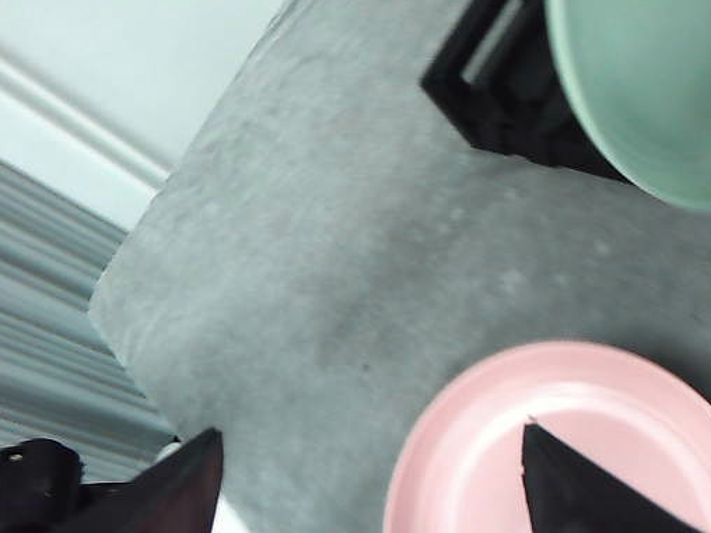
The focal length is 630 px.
Input: How would you describe where the green plate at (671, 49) is, relative to the fingers, on all three gripper axes?
Options: left by 146 millimeters / up by 72 millimeters / forward by 227 millimeters | right by 146 millimeters / down by 72 millimeters / forward by 227 millimeters | right by 146 millimeters / up by 72 millimeters / forward by 227 millimeters | left by 146 millimeters / down by 72 millimeters / forward by 227 millimeters
Output: right by 146 millimeters / up by 72 millimeters / forward by 227 millimeters
